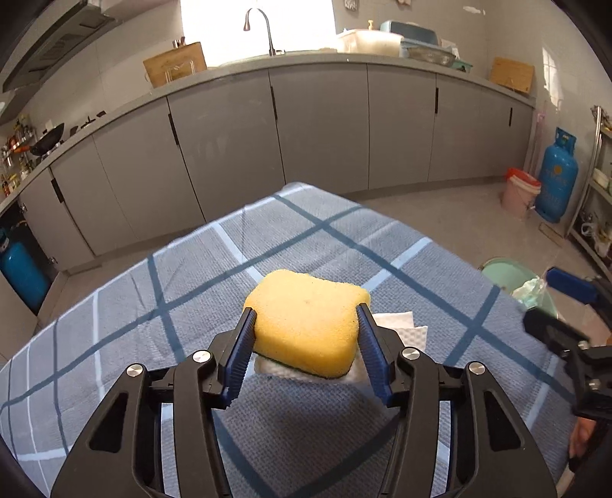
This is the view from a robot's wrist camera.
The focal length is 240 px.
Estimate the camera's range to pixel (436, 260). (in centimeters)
22.7 cm.

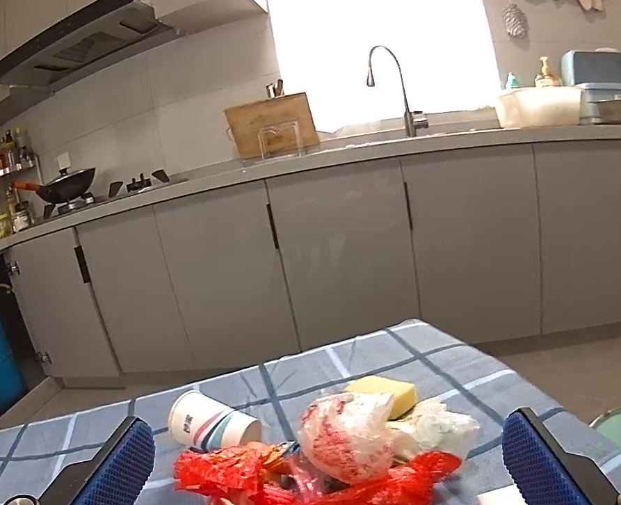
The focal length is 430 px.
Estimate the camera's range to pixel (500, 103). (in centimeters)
134.7 cm.

